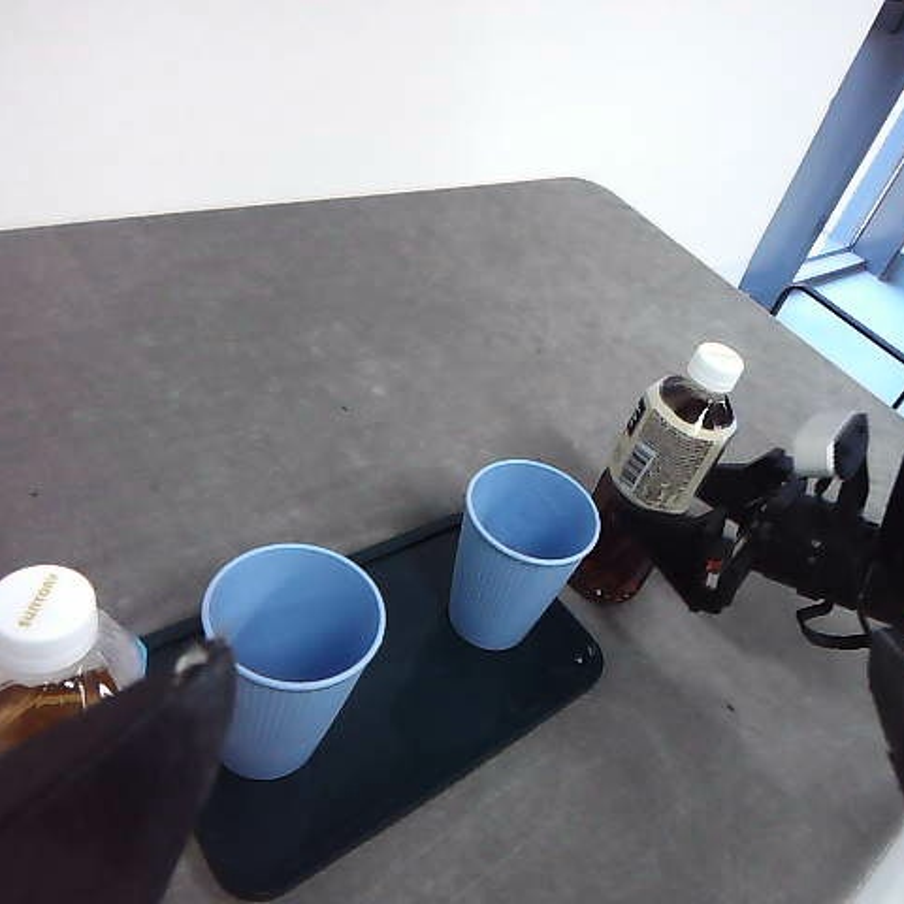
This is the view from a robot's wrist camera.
Tell me whether the dark bottle near 663,462 sits left of the fingers. Reply YES or NO. -> NO
what's the forward distance to the cups near 292,631 from the fingertips along the approach axis
In centimetres, please. -> Approx. 29.0cm
Would moving the gripper 31cm in its pointing direction leave it still before the dark bottle near 663,462? Reply YES or NO. -> YES
For the cups near 292,631, what's the left/right correction for the gripper, in centimetres? -> 14.1cm left
